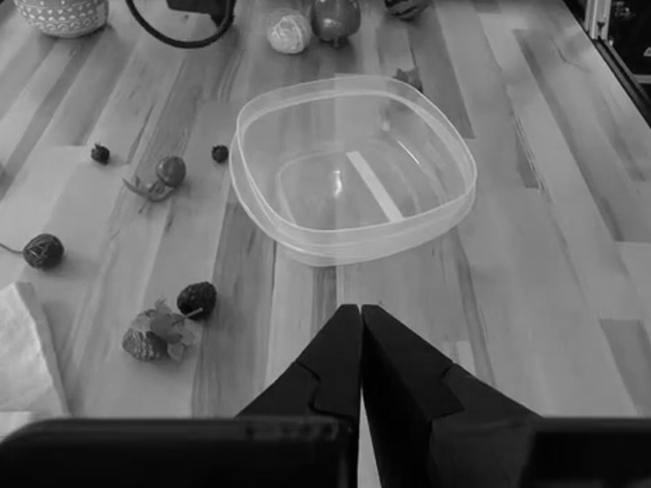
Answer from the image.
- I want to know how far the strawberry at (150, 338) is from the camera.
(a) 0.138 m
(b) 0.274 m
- b
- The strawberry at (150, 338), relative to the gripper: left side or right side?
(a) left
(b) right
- a
